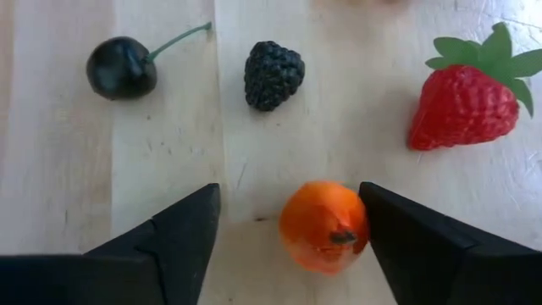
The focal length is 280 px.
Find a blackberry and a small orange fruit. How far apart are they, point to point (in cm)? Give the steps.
Blackberry: at (273, 75), depth ≈ 10.2 cm
Small orange fruit: at (323, 228), depth ≈ 8.1 cm
Difference across the image ≈ 5.2 cm
Depth difference = 10.2 - 8.1 = 2.1 cm
Distance = √(difference across the image² + depth difference²) = √(5.2² + 2.1²) = 5.6 cm
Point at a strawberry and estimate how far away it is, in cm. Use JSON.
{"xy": [461, 103], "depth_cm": 9.3}
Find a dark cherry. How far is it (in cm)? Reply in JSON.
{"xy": [121, 69], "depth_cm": 9.8}
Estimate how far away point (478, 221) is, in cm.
10.9
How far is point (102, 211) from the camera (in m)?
0.106
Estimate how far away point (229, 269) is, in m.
0.104
